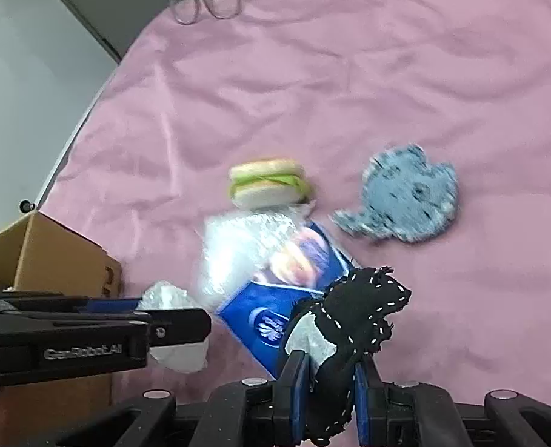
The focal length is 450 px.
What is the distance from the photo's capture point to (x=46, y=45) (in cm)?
137.1

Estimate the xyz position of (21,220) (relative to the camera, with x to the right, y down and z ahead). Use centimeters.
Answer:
(-19.6, -0.5, 30.9)

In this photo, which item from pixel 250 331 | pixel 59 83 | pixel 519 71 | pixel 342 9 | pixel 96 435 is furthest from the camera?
pixel 59 83

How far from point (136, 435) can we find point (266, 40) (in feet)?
1.367

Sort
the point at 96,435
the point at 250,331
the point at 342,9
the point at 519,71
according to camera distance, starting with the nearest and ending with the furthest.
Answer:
the point at 96,435 → the point at 250,331 → the point at 519,71 → the point at 342,9

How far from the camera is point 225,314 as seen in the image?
241 millimetres

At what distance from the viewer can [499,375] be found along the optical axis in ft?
0.591

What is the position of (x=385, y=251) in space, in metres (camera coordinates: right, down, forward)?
(0.061, 0.015, 0.245)

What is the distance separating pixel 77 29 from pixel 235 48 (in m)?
1.347

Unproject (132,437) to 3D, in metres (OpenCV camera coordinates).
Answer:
(-0.027, 0.037, 0.072)

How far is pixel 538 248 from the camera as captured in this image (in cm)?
20.0

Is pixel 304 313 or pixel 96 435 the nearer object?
pixel 96 435

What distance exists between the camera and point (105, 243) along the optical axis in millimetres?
399

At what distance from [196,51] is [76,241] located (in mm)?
268

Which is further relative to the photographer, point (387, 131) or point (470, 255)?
point (387, 131)

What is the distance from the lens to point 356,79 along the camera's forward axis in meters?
0.341

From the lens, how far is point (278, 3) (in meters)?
0.459

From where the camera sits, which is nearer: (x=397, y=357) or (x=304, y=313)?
(x=304, y=313)

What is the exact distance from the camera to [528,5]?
290mm

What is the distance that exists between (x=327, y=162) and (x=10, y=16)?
4.851ft

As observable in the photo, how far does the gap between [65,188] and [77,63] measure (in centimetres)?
124.4

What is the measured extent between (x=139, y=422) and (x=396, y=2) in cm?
39.5

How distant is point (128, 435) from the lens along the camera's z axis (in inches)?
2.85
